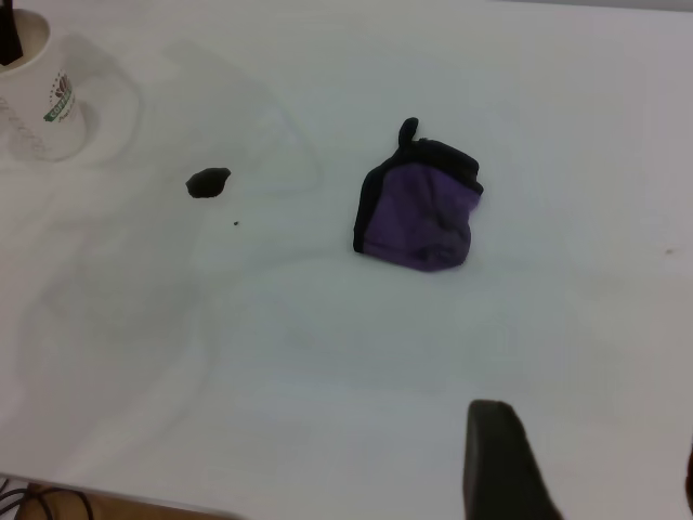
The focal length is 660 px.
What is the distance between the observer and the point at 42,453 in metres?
0.49

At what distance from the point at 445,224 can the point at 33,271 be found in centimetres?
35.6

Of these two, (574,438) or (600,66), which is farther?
(600,66)

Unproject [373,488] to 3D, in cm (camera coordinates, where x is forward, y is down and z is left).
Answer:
(45.8, 15.4, -2.2)

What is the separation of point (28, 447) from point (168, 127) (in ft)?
1.07

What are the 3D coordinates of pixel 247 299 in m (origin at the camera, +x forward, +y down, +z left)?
(0.545, 0.028, 0.077)

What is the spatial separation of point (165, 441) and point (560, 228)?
14.33 inches

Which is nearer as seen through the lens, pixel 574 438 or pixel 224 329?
pixel 574 438

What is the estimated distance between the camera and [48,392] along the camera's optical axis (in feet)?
1.68

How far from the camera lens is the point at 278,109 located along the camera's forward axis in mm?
663

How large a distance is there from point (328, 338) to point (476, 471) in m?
0.43

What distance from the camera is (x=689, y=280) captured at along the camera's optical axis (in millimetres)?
532

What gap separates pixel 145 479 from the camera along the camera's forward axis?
0.47 metres

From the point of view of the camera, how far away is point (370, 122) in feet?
2.12

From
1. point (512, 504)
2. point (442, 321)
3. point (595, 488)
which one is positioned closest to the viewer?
point (512, 504)

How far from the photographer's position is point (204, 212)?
0.60m

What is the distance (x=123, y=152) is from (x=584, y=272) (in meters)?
0.44

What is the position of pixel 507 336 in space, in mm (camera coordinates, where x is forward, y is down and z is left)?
(514, 55, -130)

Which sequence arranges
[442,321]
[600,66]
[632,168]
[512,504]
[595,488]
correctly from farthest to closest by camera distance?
1. [600,66]
2. [632,168]
3. [442,321]
4. [595,488]
5. [512,504]

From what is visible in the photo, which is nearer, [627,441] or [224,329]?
[627,441]

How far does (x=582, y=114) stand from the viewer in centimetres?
63.4

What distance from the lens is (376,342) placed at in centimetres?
51.7

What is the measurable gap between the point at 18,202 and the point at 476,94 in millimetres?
449
